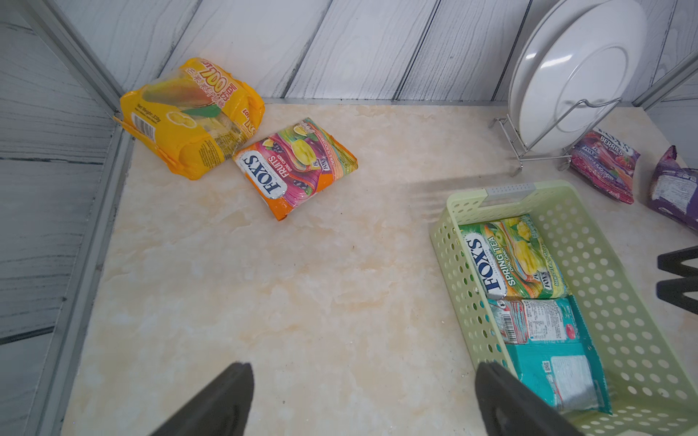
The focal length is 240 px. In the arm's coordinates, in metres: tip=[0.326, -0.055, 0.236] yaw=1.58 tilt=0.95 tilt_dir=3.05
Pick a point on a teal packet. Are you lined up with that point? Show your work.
Teal packet: pixel (558, 368)
Going straight down, the gripper lands at: (331, 365)
Gap right in the image ≈ 0.279 m
Gap up in the image ≈ -0.004 m
Image right, in the arm's axes = (cos(yaw), sin(yaw)) = (cos(1.58), sin(1.58)) = (-0.009, 1.000)
Image up, in the arm's axes = (-sin(yaw), cos(yaw)) = (-1.000, -0.009)
Move = gap right * image right + gap up * image up = 0.279 * (-0.009, 1.000) + (-0.004) * (-1.000, -0.009) = (0.001, 0.279) m
Target = tip + move = (0.326, -0.055) + (0.001, 0.279) = (0.327, 0.224) m
Length of the move = sqrt(0.001^2 + 0.279^2) = 0.279 m
Lined up (within 0.02 m)? 0.279 >= 0.02, so no
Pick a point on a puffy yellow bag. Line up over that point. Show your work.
Puffy yellow bag: pixel (192, 114)
Going straight down, the gripper lands at: (331, 365)
Gap right in the image ≈ -0.215 m
Gap up in the image ≈ 0.300 m
Image right, in the arm's axes = (cos(yaw), sin(yaw)) = (cos(1.58), sin(1.58)) = (-0.009, 1.000)
Image up, in the arm's axes = (-sin(yaw), cos(yaw)) = (-1.000, -0.009)
Move = gap right * image right + gap up * image up = -0.215 * (-0.009, 1.000) + 0.300 * (-1.000, -0.009) = (-0.298, -0.218) m
Target = tip + move = (0.326, -0.055) + (-0.298, -0.218) = (0.028, -0.273) m
Length of the move = sqrt((-0.298)^2 + (-0.218)^2) = 0.369 m
Lined up before moving (within 0.02 m)? 0.369 >= 0.02, so no
